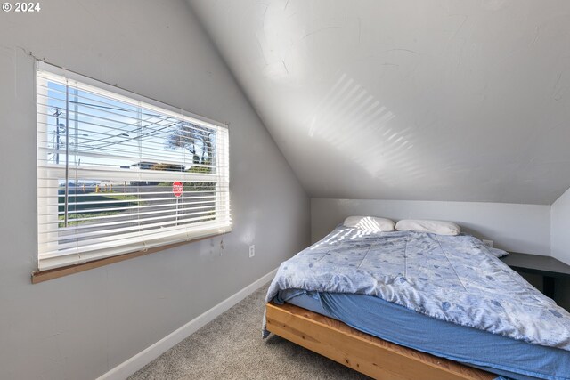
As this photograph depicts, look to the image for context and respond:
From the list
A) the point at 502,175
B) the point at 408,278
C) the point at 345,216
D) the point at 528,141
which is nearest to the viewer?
the point at 408,278

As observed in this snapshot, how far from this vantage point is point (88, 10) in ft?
3.83

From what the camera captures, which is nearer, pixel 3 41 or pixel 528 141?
pixel 3 41

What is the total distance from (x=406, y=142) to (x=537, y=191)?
1.35 meters

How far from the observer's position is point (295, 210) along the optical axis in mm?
3135

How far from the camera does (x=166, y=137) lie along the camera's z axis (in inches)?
62.1

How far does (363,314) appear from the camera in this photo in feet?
4.11

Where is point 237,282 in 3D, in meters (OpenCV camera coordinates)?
(-0.46, 0.90, 2.14)

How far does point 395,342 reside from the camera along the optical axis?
118cm

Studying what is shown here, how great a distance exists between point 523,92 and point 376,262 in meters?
1.47

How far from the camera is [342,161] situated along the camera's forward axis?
2541 millimetres

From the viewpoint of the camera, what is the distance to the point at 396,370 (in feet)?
3.71

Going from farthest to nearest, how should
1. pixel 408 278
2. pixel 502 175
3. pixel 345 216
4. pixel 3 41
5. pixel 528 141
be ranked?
pixel 345 216
pixel 502 175
pixel 528 141
pixel 408 278
pixel 3 41

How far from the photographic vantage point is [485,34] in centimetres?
125

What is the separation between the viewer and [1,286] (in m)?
0.92

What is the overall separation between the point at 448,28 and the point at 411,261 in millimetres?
1549

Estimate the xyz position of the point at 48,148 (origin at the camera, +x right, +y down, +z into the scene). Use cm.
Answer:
(-114, -20, 107)

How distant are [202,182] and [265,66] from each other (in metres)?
1.11

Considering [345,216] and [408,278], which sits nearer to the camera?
[408,278]

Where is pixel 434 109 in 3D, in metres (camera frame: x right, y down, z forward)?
(1.15, -0.62, 1.70)

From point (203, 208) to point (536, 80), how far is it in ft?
7.95

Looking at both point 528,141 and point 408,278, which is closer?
point 408,278

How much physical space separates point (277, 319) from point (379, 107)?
179 cm
